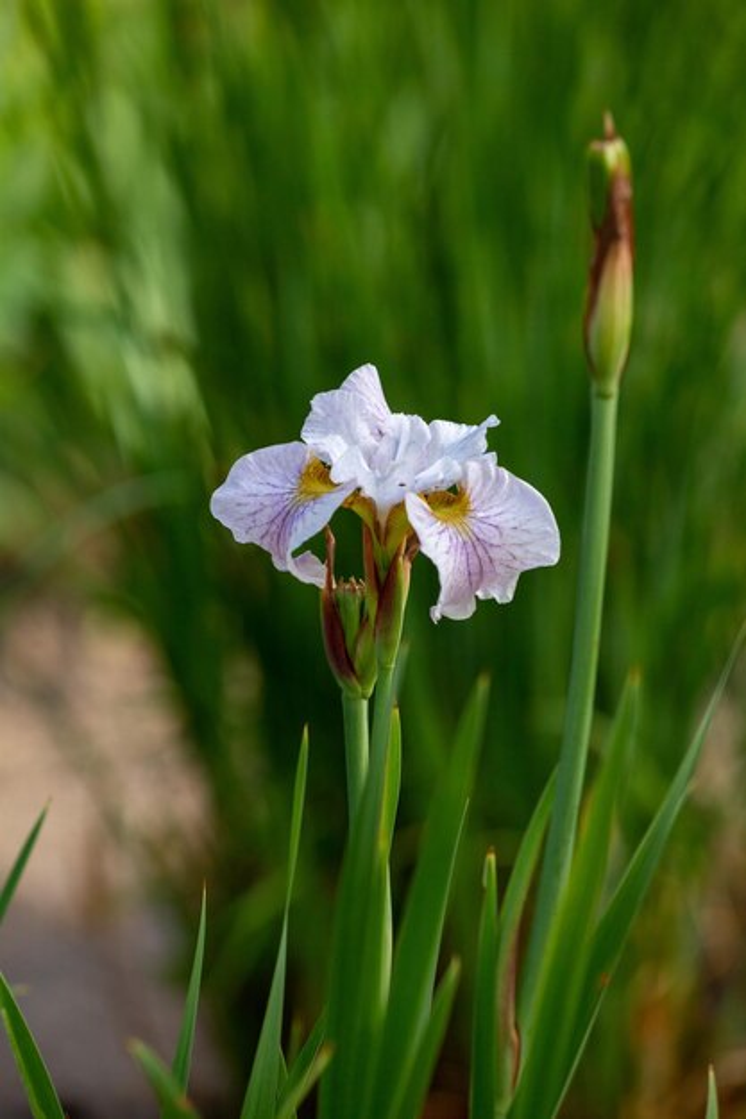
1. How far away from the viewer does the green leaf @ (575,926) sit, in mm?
723 mm
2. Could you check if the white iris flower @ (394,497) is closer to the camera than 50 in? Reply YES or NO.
YES
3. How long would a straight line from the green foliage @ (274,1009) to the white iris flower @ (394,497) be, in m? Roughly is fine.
0.16 m
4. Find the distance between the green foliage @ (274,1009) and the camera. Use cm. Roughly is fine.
74 cm
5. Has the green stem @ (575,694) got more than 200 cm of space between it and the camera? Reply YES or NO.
NO
